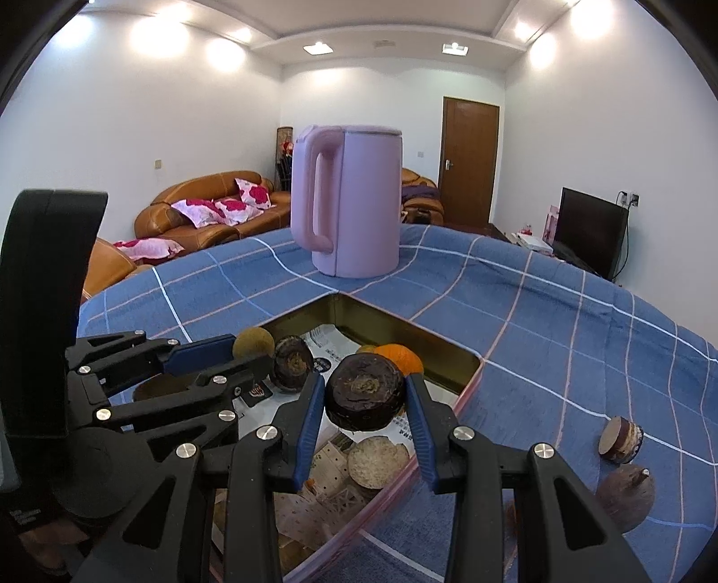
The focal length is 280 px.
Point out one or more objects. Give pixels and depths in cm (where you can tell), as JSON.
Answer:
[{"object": "dark whole fruit", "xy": [624, 497]}, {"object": "pink kettle", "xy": [354, 201], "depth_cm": 33.5}, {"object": "dark purple-brown fruit", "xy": [364, 398], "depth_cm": 10.8}, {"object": "blue checked tabletop", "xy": [561, 341], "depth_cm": 25.9}]

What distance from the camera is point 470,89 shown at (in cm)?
289.9

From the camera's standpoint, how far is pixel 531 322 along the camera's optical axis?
0.290 metres

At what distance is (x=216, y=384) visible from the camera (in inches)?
4.44

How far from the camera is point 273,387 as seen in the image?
0.664 ft

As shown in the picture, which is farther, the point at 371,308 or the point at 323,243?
the point at 323,243

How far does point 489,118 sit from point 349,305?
4.441 metres

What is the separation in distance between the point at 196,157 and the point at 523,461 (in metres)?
3.338

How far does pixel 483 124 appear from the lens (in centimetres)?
314.2

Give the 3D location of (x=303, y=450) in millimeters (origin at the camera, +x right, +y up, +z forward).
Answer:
(-17, -41, 72)

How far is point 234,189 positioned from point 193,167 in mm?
560

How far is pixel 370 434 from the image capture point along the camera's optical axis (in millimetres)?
171

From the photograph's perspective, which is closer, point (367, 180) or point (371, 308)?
point (371, 308)

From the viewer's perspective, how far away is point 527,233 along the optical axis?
1.954 metres

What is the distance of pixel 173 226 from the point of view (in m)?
1.811

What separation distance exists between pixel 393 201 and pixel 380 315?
0.203 m

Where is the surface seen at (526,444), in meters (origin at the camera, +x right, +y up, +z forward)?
(0.118, -0.098, 0.155)

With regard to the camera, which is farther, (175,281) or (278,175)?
(278,175)
